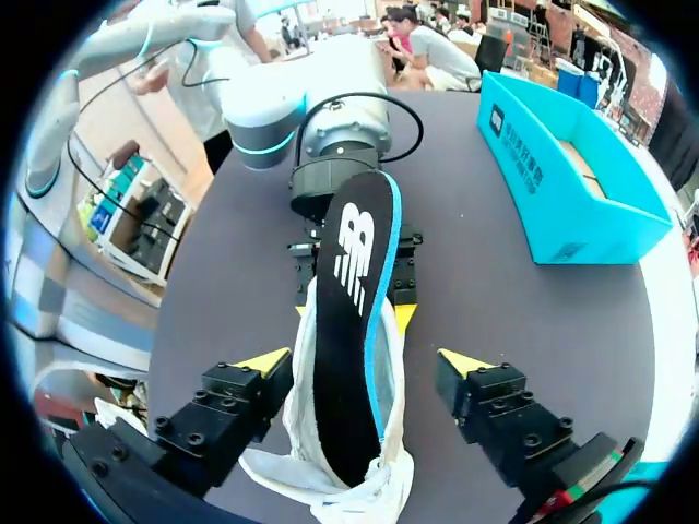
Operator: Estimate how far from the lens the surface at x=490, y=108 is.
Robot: 12.1 in
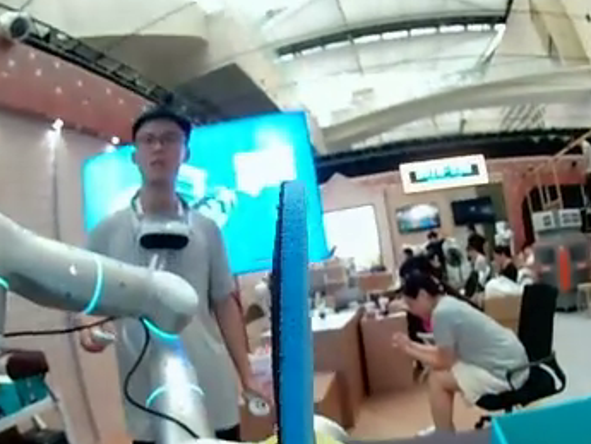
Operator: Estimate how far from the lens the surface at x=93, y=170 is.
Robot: 56.8 in
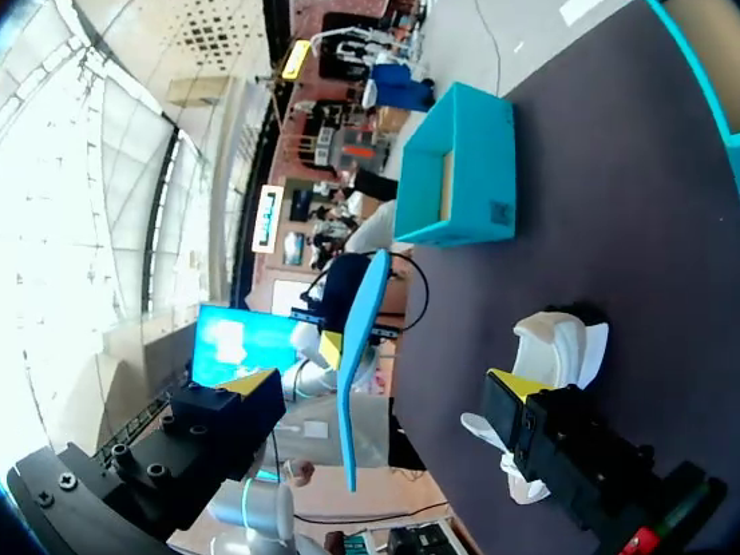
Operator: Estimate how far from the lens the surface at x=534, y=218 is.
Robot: 16.2 in
